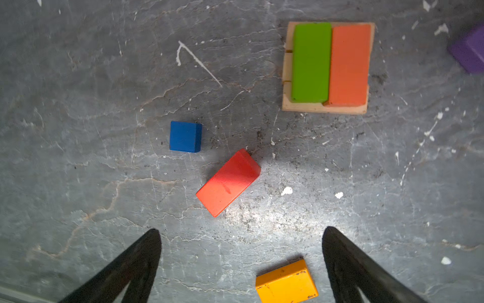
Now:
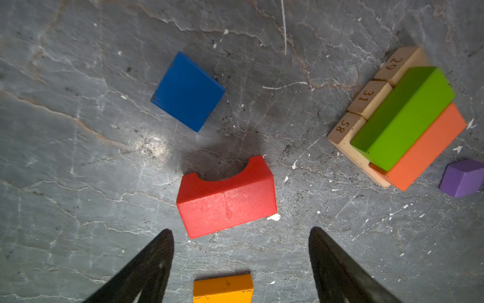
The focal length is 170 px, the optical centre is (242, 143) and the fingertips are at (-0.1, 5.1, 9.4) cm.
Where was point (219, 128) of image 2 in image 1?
[211, 146]
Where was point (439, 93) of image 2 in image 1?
[314, 31]
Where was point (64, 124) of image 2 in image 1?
[148, 183]
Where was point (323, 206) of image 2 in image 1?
[327, 161]
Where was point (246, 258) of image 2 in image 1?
[289, 241]
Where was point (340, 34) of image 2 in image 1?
[244, 56]
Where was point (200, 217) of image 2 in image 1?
[212, 199]
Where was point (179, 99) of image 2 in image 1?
[179, 141]
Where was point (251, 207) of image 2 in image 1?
[238, 179]
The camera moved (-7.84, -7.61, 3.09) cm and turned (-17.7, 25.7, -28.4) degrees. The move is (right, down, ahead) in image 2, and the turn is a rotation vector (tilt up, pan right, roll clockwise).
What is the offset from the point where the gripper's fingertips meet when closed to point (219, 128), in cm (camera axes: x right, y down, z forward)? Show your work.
Same point in image 1: (211, 146)
Lens distortion: small
With the camera's turn undone = (211, 146) rotated by (17.7, -25.7, 28.4) degrees = (135, 46)
Parallax in x = 135 - 219 = -84 px
Pixels from centre = 135 - 242 = -107 px
Depth = (focal length * move right - pixels from centre * move ahead) / parallax = (170 * (-7.84) - (-107) * 3.09) / (-84) = (-1332.8 - (-330.63)) / (-84) = -1002.17 / (-84) = 11.9 cm
Right of the camera = (x - centre x) * depth / focal length = (219 - 242) * 11.9 / 170 = -1.6 cm
Down from the camera = (y - centre y) * depth / focal length = (128 - 143) * 11.9 / 170 = -1.1 cm
Offset = (right, down, depth) - fingertips = (-1.6, -1.1, 11.9) - (-0.1, 5.1, 9.4) = (-1.5, -6.2, 2.5) cm
Between the fingers? no
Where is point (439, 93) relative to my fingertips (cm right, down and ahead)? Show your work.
Same point in image 1: (314, 31)
Lens distortion: small
With the camera's turn undone = (314, 31) rotated by (17.7, -25.7, 28.4) degrees = (303, 4)
Parallax in x = 303 - 439 = -136 px
Pixels from centre = 303 - 242 = 61 px
Depth = (focal length * move right - pixels from centre * move ahead) / parallax = (170 * (-7.84) - 61 * 3.09) / (-136) = (-1332.8 - 188.49) / (-136) = -1521.29 / (-136) = 11.2 cm
Right of the camera ~ 13.1 cm
Down from the camera ~ -3.0 cm
Offset = (right, down, depth) - fingertips = (13.1, -3.0, 11.2) - (-0.1, 5.1, 9.4) = (13.2, -8.1, 1.8) cm
Between the fingers? no
